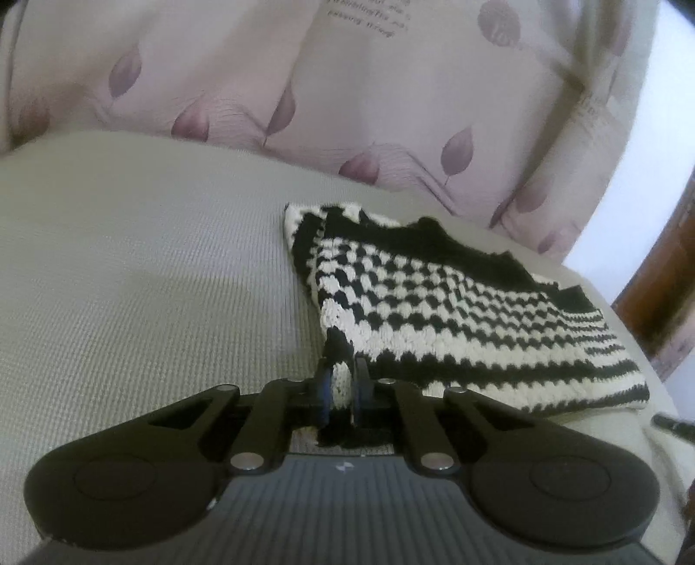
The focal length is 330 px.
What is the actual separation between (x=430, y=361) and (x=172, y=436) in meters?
0.142

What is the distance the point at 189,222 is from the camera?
9.45 inches

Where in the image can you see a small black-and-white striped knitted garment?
[456,313]

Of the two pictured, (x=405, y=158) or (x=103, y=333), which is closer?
(x=103, y=333)

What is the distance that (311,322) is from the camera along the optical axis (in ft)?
0.678

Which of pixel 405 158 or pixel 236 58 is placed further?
pixel 405 158

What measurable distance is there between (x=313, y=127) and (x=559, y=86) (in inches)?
16.38

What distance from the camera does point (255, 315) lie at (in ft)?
0.635

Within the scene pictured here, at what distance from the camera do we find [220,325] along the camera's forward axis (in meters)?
0.177

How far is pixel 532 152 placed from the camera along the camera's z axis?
0.445 meters

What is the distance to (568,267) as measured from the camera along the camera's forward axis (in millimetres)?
639

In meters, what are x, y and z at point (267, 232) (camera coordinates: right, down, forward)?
(-0.063, -0.050, 0.268)

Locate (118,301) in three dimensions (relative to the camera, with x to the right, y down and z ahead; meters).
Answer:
(-0.132, 0.006, 0.158)

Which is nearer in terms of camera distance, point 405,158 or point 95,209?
point 95,209

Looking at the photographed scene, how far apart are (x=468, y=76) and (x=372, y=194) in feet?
0.766

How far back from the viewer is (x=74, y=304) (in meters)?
0.141

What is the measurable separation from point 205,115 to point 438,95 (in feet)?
1.070

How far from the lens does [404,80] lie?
14.02 inches
